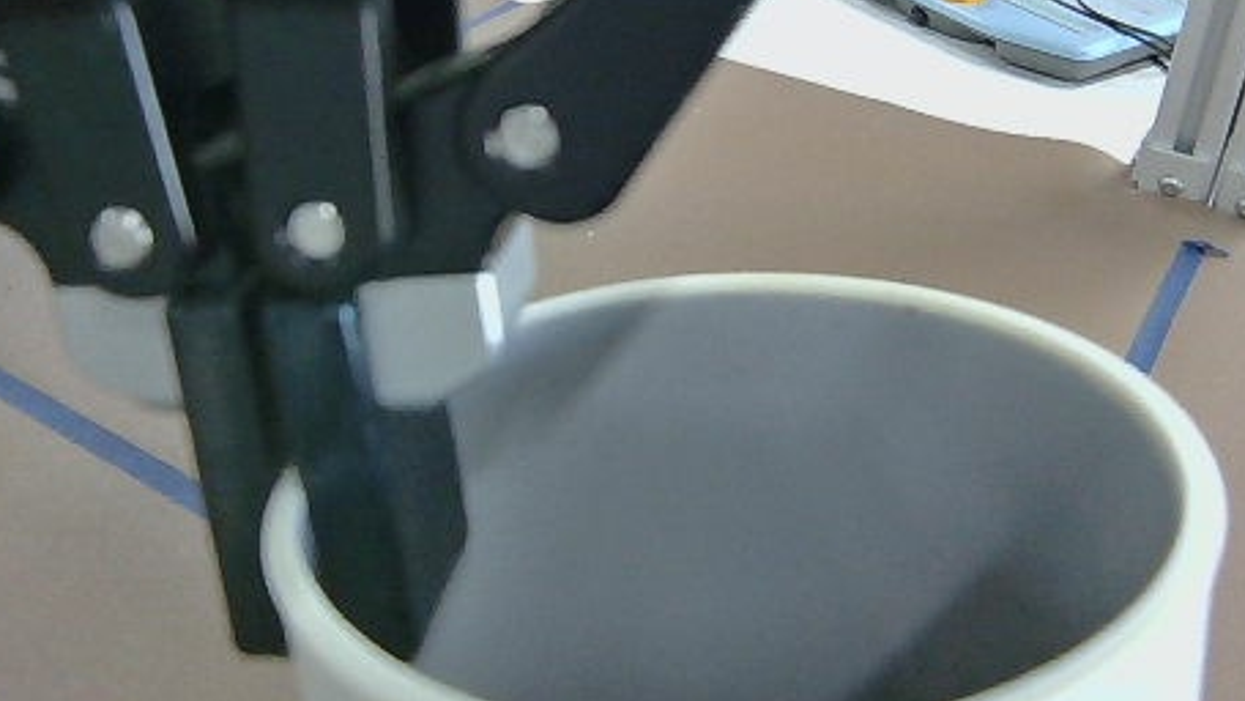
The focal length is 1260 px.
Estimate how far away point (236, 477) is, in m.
0.115
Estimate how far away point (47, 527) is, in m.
0.375
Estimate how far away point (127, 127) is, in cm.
10.6
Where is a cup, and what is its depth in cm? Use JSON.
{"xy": [835, 557], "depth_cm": 15.5}
